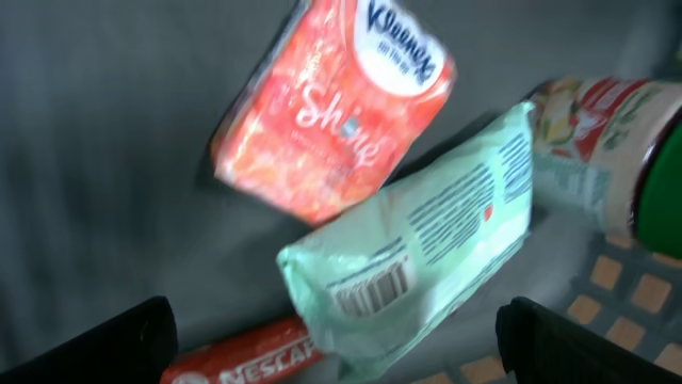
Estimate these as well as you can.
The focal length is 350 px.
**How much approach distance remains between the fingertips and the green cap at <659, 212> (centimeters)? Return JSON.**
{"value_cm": 3.9}

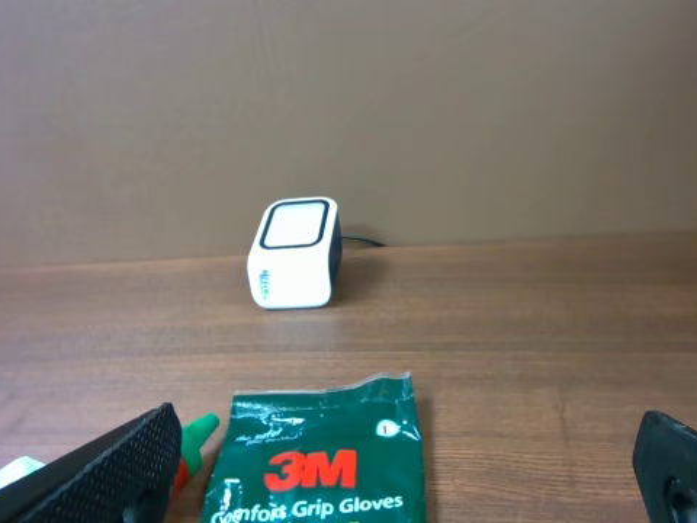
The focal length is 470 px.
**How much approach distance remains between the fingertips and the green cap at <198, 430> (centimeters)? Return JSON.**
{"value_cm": 17.6}

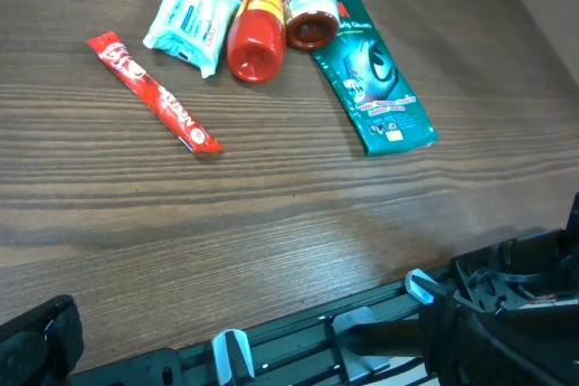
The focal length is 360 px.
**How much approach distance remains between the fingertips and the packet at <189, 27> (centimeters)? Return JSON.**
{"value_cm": 31.5}

